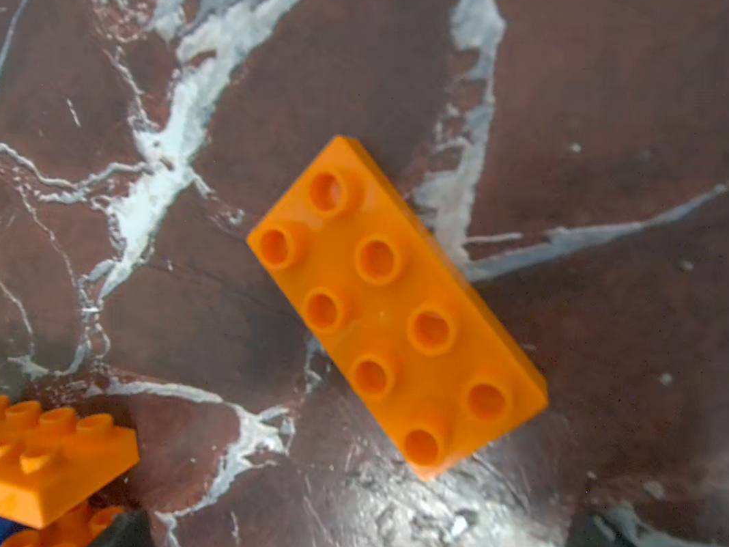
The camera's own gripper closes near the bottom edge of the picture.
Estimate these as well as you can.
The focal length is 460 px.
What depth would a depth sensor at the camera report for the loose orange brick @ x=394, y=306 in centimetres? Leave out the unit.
9.3

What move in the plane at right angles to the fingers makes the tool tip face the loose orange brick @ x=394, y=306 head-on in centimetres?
0.7 right and 4.1 up

